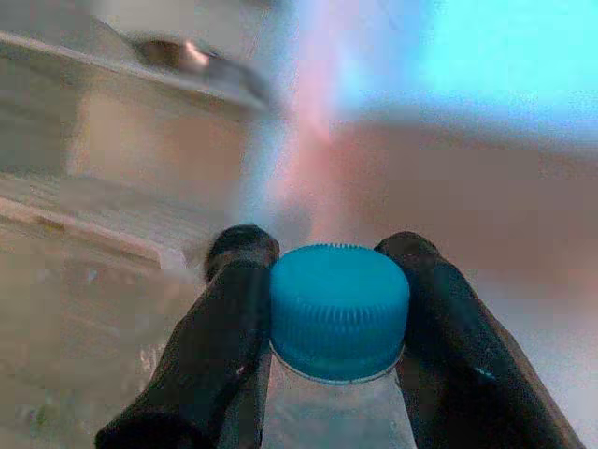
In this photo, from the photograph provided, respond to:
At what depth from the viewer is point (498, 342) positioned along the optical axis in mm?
61

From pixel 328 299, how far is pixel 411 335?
18mm

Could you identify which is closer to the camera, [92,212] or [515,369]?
[515,369]

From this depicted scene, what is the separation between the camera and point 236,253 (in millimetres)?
82

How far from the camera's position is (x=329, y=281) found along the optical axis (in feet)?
0.243

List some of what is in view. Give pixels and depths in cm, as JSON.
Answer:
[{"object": "blue screw cap", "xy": [338, 310], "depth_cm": 6.7}]

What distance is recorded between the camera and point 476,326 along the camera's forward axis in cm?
6.3

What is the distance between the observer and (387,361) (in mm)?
72

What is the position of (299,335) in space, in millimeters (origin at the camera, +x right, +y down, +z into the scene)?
(0, 21, 69)

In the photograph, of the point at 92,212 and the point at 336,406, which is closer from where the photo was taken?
the point at 336,406

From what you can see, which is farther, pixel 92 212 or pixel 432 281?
pixel 92 212

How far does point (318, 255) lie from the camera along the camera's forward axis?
8.3 cm

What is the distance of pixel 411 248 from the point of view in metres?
0.084

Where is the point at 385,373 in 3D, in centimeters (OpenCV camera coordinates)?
(1.7, 3.0, 7.4)

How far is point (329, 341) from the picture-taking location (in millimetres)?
67

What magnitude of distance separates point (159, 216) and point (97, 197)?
0.203ft
